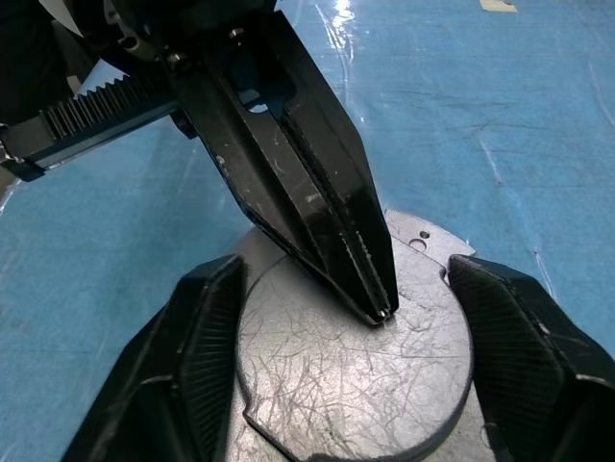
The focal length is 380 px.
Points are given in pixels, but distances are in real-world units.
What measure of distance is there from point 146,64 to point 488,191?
5.91 inches

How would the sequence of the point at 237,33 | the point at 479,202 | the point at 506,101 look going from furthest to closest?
the point at 506,101 → the point at 479,202 → the point at 237,33

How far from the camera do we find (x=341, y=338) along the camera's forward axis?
0.267 feet

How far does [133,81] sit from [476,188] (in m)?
0.149

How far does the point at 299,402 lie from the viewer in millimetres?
73

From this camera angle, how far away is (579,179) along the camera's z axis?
17.7 centimetres

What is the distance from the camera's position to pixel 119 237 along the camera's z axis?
0.168 m

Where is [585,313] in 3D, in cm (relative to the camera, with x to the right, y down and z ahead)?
(10.3, 3.0, 13.7)

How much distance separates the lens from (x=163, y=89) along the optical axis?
100 millimetres

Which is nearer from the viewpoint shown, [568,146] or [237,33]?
[237,33]

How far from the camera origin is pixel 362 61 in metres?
0.251

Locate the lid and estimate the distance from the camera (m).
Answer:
(356, 384), 0.075 m

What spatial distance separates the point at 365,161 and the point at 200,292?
45 millimetres

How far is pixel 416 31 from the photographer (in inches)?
10.87

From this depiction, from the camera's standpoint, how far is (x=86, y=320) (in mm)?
144

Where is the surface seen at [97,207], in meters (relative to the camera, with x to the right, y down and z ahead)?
(-0.098, -0.011, 0.179)

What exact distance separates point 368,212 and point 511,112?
0.180m

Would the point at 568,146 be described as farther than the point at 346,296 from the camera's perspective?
Yes
